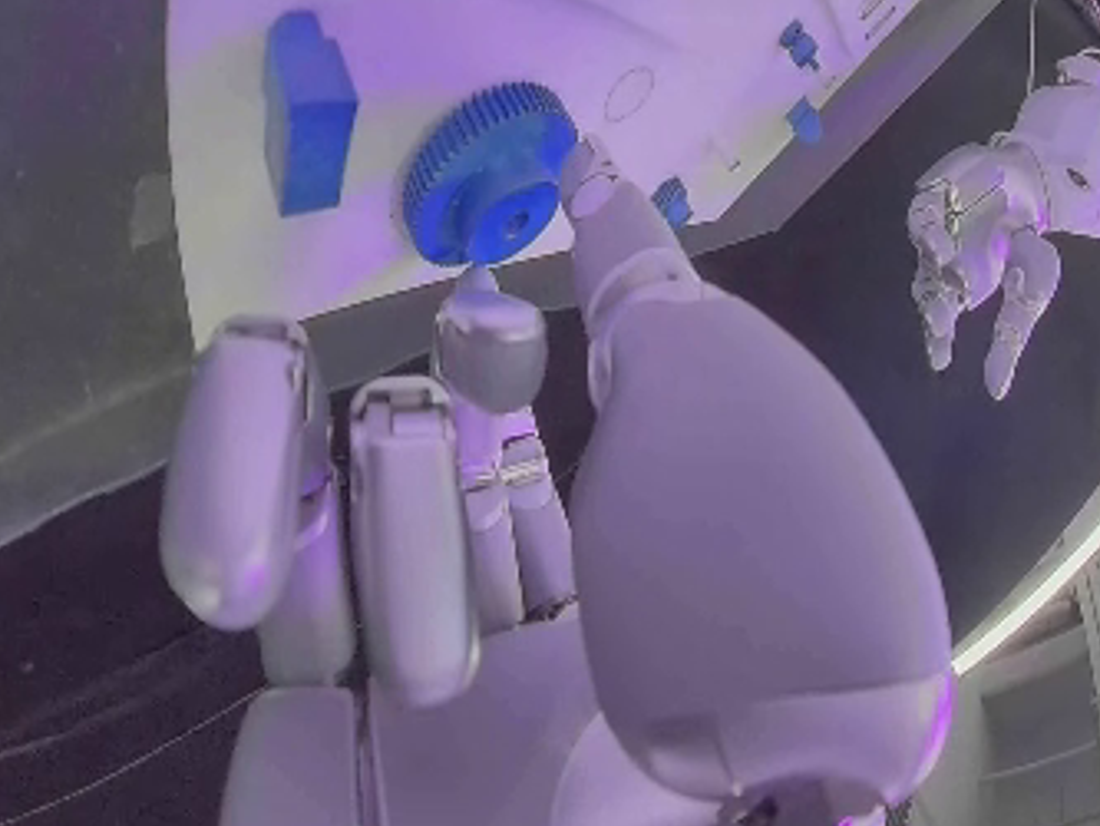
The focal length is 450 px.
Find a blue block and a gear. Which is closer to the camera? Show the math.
Blue block: at (312, 107), depth ~ 5.7 cm
Gear: at (497, 170), depth ~ 12.2 cm
Depths: 5.7 < 12.2
Closer: blue block
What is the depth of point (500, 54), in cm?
10.7
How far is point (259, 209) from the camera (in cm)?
9.4
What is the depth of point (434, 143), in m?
0.114
